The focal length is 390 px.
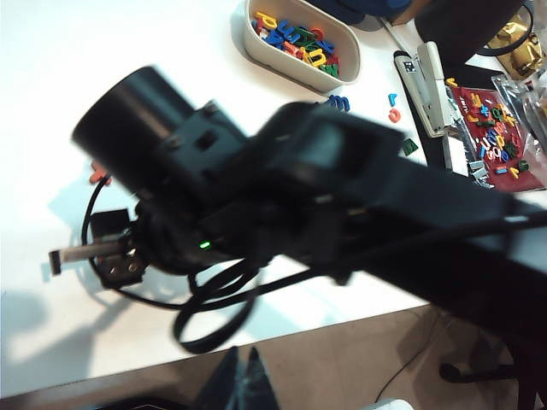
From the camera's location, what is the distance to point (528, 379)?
4.511 ft

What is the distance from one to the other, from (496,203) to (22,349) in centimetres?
36.7

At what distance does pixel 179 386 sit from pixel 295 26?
96.3cm

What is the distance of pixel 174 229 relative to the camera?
0.660 ft

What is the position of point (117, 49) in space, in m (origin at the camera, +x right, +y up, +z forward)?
(-0.189, 0.182, 0.453)

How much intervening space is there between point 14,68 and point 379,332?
1396 millimetres

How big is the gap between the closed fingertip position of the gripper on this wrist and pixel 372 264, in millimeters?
70

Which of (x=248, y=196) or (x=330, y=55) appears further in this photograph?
(x=330, y=55)

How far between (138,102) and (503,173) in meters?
0.763

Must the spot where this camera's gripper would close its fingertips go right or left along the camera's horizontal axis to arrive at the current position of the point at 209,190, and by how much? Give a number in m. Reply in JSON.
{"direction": "left", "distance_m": 0.024}

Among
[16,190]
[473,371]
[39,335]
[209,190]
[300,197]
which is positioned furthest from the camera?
[473,371]

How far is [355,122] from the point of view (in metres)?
0.163

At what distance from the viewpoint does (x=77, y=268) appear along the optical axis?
14.29 inches

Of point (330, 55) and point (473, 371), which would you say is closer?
point (330, 55)

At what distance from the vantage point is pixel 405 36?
0.752 meters

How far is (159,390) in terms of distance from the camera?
1.052 meters

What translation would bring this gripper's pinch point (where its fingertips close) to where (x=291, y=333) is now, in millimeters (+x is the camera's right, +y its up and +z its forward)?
(21, -108, 350)

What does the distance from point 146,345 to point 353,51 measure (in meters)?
0.493

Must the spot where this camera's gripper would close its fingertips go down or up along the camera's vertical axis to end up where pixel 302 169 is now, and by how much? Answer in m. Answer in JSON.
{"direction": "up", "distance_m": 0.052}

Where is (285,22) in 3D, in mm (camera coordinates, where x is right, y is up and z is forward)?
(8, 274, 581)

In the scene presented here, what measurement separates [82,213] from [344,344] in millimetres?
1185

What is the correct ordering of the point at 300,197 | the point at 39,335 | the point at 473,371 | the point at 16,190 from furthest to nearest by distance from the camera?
the point at 473,371
the point at 16,190
the point at 39,335
the point at 300,197

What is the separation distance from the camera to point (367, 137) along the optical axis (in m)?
0.158

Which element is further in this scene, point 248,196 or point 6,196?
point 6,196

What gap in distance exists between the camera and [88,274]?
1.200 ft

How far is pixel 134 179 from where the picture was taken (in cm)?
18.8

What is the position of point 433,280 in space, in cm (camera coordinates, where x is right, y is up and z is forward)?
(5.6, -2.7, 14.2)
